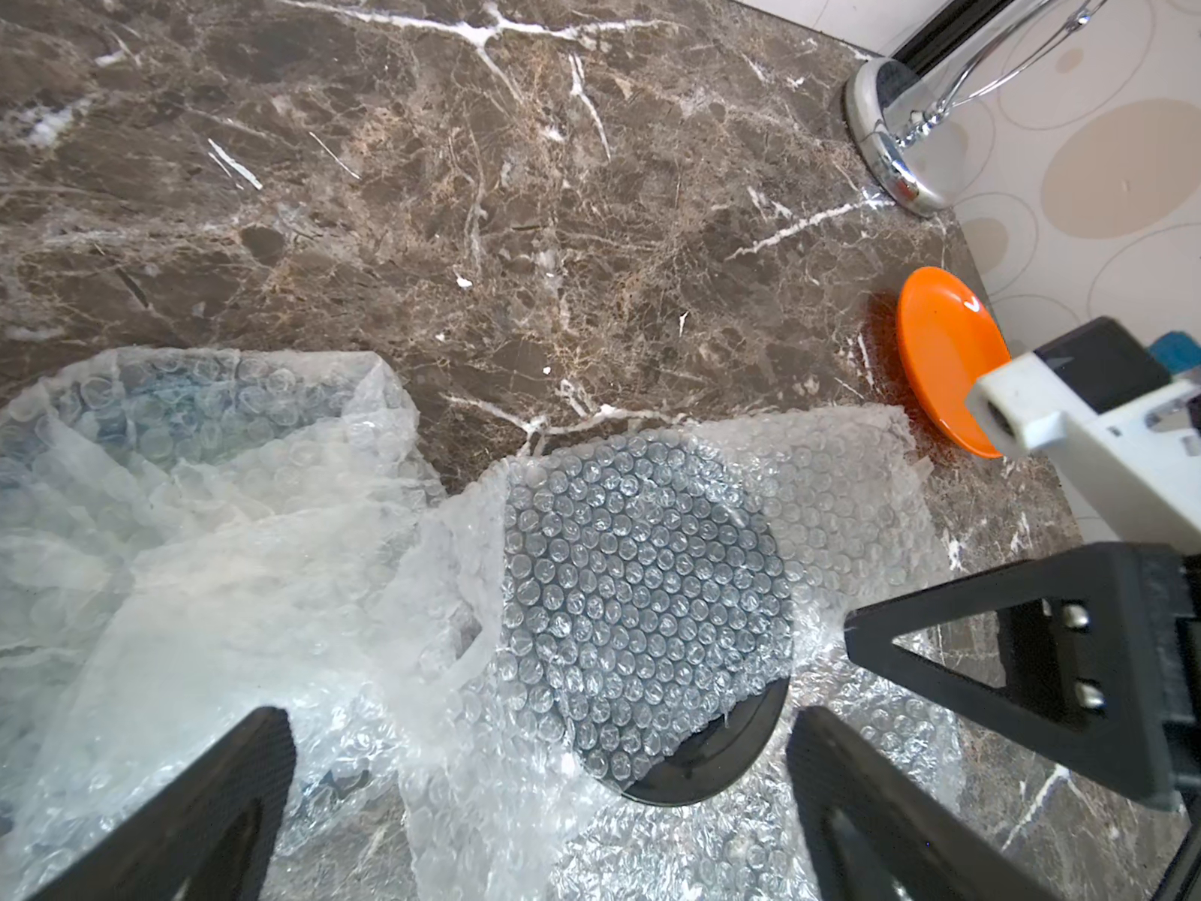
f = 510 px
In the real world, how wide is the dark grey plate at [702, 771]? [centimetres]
about 2.5 cm

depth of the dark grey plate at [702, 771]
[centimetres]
about 21.3 cm

